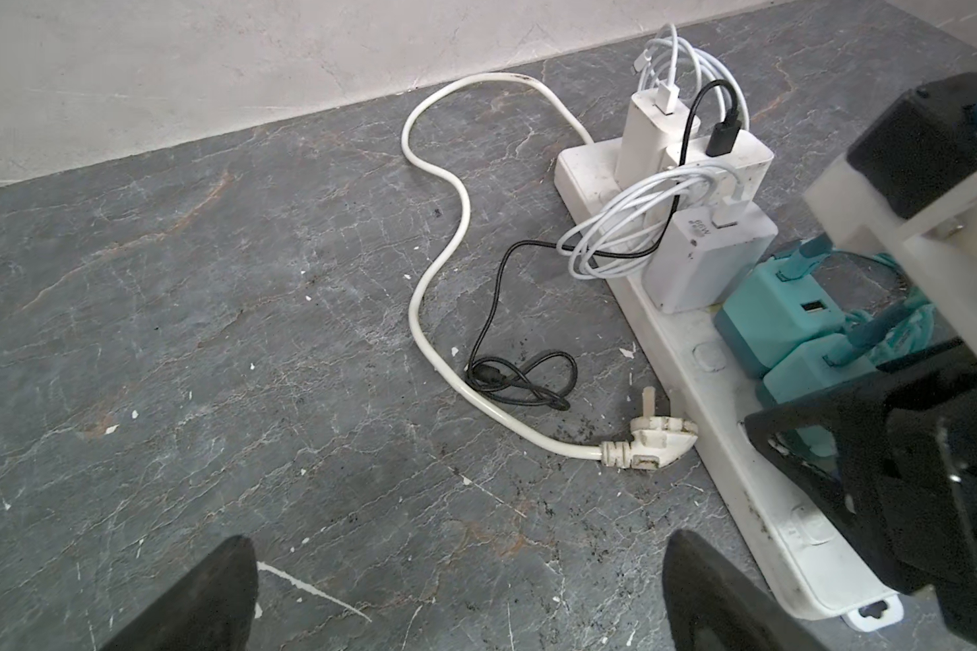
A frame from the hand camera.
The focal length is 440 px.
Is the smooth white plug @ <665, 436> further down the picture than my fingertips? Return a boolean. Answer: false
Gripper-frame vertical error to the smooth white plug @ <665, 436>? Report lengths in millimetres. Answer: 75 millimetres down
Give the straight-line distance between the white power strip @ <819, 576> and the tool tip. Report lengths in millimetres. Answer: 196 millimetres
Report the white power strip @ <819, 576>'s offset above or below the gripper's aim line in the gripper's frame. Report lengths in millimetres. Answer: 96 millimetres down
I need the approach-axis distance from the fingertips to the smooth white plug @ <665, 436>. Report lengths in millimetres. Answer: 123 millimetres
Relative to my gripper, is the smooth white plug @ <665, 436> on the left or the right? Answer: right
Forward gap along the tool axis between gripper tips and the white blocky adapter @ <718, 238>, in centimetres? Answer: 16.3 centimetres
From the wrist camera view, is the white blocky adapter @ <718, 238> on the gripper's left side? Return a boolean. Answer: false
